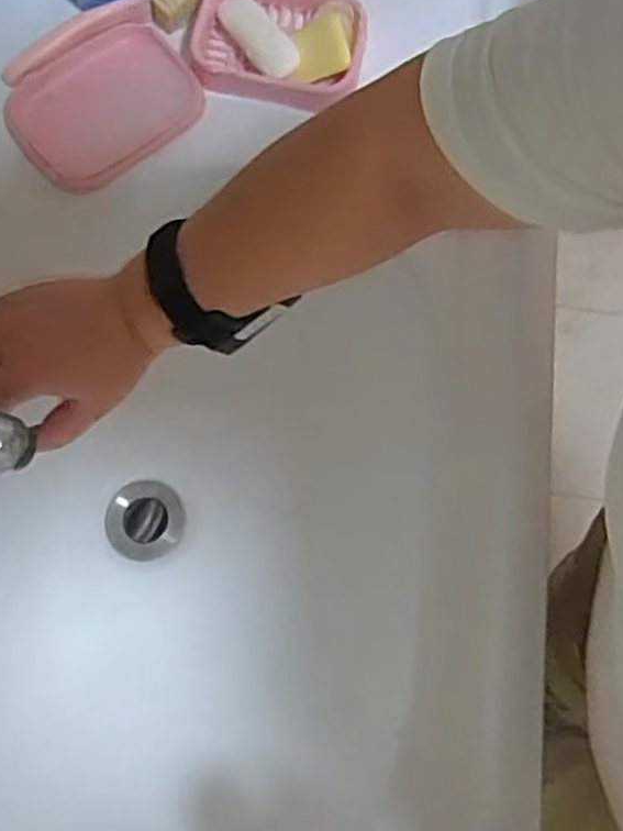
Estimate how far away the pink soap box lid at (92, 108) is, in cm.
61.3
